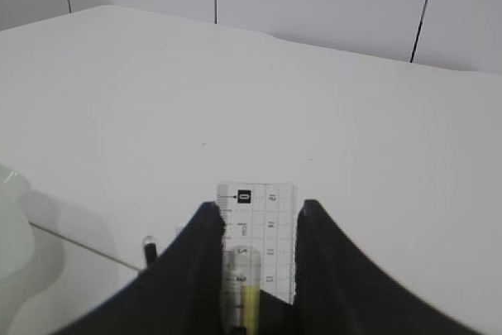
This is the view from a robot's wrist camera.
<question>lateral offset of the ruler near column 244, row 201 from the gripper fingers in mm?</question>
<answer>4 mm to the left</answer>
<question>What's the approach distance from the fingertips to the ruler near column 244, row 201 in mm?</question>
<answer>approximately 30 mm</answer>
